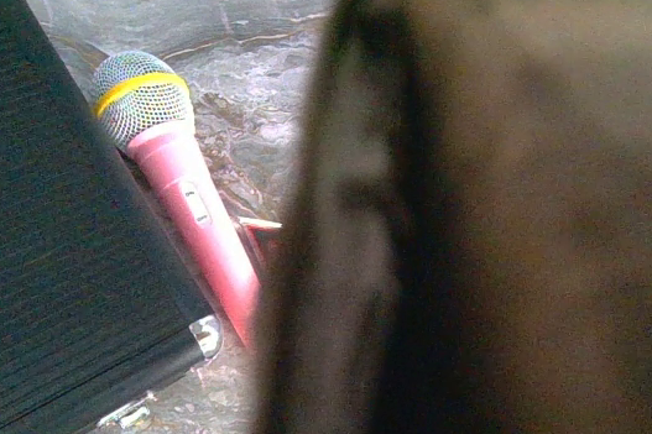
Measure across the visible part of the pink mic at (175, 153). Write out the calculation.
Actual size ≈ 13.9 cm
Edges: (113, 56), (258, 280)
Apparent size = √((258 - 113)² + (280 - 56)²) = 267 px
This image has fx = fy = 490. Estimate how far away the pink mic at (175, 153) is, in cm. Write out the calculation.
Distance = focal length × actual size / apparent size = 490 × 13.9 / 267 = 25.5 cm
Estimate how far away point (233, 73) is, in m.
0.32
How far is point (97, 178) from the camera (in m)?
0.21
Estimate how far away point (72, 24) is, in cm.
29.6
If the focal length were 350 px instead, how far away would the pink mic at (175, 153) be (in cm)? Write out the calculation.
Distance = focal length × actual size / apparent size = 350 × 13.9 / 267 = 18.2 cm
